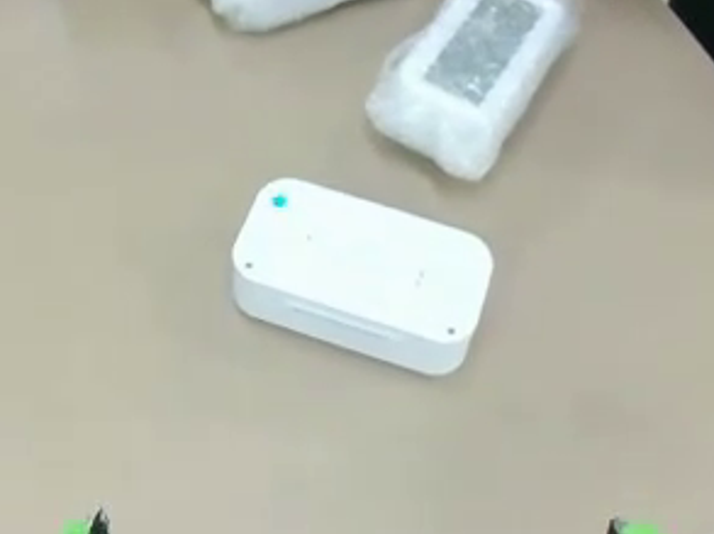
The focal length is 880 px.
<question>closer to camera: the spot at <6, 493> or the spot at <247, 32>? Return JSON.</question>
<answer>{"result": "spot at <6, 493>"}</answer>
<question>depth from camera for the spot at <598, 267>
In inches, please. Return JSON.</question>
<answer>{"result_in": 21.1}</answer>
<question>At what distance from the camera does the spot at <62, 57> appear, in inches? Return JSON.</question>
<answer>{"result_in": 23.0}</answer>
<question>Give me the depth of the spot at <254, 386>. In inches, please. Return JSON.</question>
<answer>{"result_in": 18.8}</answer>
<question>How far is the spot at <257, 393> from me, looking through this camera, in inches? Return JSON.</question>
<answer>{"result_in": 18.7}</answer>
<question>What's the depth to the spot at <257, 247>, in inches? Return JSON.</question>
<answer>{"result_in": 18.4}</answer>
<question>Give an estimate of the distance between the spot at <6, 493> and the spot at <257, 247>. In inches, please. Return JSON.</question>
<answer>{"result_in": 7.4}</answer>
